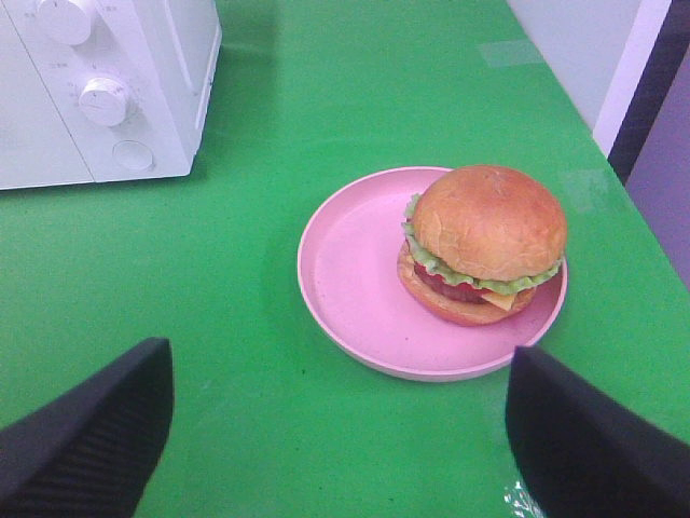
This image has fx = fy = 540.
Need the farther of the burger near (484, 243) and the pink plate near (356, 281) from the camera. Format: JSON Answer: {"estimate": "pink plate"}
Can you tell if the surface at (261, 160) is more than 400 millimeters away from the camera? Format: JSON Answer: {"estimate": true}
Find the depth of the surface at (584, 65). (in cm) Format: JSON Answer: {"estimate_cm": 58.5}
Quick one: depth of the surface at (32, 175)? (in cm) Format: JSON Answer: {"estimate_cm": 51.4}
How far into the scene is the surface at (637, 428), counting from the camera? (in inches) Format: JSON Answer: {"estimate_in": 3.3}
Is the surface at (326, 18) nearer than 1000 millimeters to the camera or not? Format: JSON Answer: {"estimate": true}
